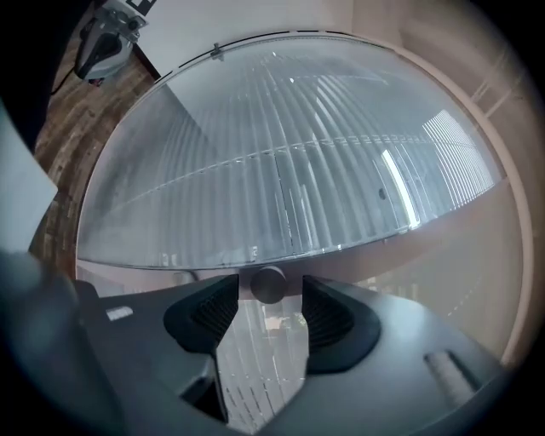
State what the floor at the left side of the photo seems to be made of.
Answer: It seems to be made of brown wood or wood-look planks.
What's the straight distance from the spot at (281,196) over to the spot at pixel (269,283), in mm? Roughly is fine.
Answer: Approx. 105 millimeters.
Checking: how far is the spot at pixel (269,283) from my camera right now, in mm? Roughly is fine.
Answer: Approx. 99 millimeters.
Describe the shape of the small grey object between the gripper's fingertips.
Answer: It looks round, like a small disc.
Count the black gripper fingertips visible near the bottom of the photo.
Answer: Two fingertips.
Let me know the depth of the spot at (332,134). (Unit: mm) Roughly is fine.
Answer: Approx. 178 millimeters.
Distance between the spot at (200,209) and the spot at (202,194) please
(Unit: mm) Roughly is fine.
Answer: Approx. 24 millimeters.
